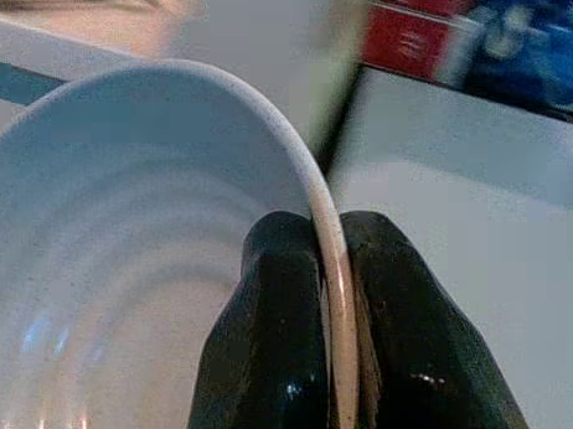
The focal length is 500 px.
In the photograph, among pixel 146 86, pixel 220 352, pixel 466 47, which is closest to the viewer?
pixel 220 352

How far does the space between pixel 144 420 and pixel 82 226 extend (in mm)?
62

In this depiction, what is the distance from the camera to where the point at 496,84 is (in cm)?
95.3

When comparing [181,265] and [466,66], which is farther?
[466,66]

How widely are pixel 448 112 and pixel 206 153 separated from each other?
0.734 metres

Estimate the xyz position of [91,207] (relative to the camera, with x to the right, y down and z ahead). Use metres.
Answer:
(-0.061, -0.002, 0.158)

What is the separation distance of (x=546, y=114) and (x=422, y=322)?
1.052 meters

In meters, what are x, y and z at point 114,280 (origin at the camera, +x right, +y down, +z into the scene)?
(-0.054, 0.021, 0.160)

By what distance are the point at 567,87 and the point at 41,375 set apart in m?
1.037

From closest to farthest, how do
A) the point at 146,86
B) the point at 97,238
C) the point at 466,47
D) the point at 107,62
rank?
the point at 146,86 → the point at 97,238 → the point at 107,62 → the point at 466,47

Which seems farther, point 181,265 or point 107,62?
point 107,62

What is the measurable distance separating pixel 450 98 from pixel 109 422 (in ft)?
2.767

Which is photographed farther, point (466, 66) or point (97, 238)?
point (466, 66)

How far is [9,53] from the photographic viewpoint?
0.385 m

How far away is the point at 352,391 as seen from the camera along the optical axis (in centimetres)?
6.7

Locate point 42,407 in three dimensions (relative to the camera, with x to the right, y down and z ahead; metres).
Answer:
(-0.074, 0.058, 0.154)

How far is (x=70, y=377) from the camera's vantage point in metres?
0.156

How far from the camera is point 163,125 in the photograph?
0.452 ft

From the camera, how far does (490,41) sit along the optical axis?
92.3 cm

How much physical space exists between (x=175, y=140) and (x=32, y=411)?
3.67 inches

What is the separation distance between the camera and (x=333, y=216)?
8.1 cm

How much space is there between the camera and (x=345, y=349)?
0.069 metres

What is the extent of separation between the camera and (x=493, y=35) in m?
0.919
